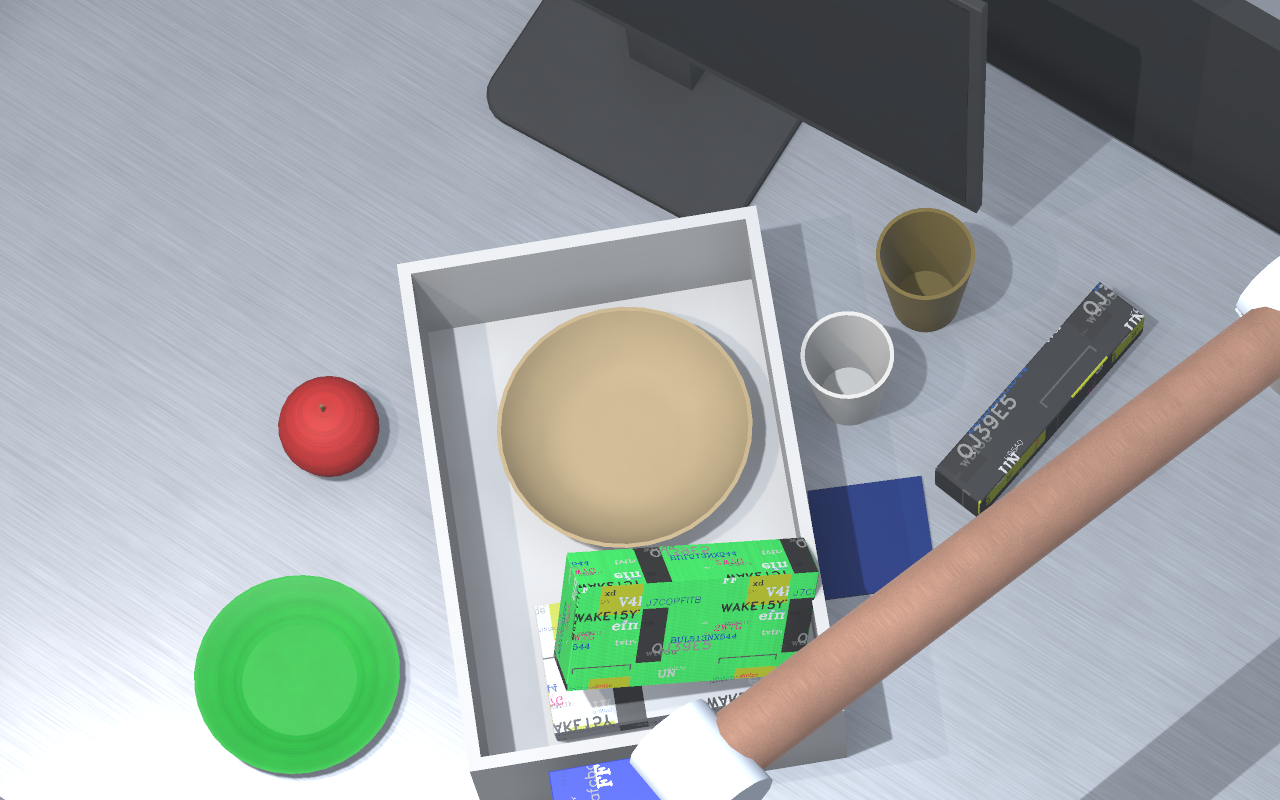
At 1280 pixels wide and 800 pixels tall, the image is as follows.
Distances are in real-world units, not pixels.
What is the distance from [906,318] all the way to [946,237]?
0.07m

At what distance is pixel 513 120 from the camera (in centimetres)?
337.1

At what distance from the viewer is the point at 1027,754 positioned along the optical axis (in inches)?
125.57

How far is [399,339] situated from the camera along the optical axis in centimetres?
332.7

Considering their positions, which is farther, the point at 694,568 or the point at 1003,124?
the point at 1003,124

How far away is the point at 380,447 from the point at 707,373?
0.807 feet

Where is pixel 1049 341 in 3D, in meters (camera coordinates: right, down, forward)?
(0.296, -0.042, 3.257)

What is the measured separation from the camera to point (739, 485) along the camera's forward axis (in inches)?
128.68

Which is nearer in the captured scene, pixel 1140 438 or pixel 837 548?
pixel 1140 438

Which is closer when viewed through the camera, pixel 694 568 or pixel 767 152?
pixel 694 568

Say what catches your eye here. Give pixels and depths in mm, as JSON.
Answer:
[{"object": "bowl", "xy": [624, 427], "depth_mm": 3285}]

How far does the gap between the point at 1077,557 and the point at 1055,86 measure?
0.38 meters

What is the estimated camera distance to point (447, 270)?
3.22m

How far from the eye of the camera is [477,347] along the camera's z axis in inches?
130.61

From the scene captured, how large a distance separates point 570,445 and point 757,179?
248mm

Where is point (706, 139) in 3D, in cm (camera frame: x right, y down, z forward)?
(5.0, -19.4, 335.6)

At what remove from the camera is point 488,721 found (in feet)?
10.56

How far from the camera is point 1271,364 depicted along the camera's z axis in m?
2.71
